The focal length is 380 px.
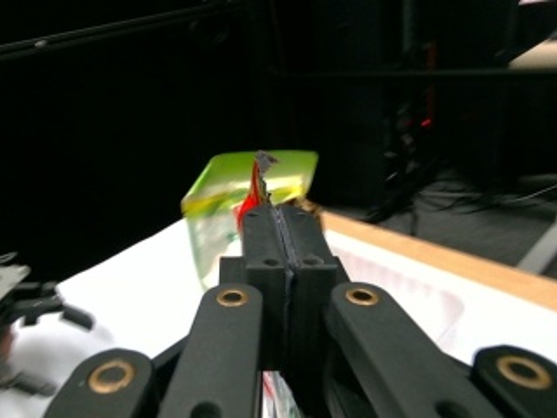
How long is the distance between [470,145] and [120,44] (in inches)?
60.39

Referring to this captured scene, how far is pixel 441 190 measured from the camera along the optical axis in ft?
6.582

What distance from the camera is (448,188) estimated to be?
2.017m

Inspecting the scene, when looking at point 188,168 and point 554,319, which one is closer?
point 554,319

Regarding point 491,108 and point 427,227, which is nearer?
point 491,108

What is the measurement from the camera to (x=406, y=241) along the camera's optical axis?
23.06 inches

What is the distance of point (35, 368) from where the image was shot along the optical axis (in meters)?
0.424

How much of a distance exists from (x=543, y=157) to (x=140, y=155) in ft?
5.955

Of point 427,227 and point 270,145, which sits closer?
point 270,145

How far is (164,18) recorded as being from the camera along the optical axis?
1.207 meters

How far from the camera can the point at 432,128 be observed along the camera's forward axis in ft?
6.753

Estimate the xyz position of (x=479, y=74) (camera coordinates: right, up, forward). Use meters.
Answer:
(0.509, 0.344, 1.013)

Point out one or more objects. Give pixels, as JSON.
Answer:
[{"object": "red packet", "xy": [253, 187]}]

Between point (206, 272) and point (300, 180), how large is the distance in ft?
0.490

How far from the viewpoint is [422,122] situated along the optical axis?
6.622ft

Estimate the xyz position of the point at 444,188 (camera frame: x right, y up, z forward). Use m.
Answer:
(0.845, 0.102, 2.022)

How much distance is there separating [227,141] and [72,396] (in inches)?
62.26

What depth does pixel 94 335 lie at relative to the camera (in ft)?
1.519
